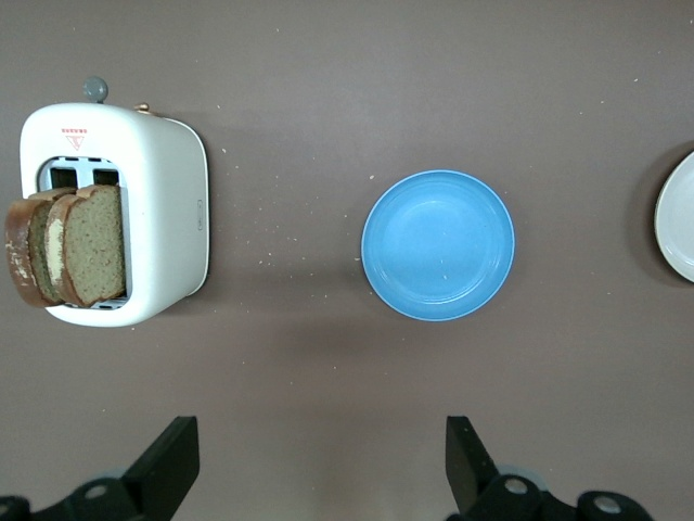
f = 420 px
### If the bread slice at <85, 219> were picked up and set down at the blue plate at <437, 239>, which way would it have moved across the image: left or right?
right

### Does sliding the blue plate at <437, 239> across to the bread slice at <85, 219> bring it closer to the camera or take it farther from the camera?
closer

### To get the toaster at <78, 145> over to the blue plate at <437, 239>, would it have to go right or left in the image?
right

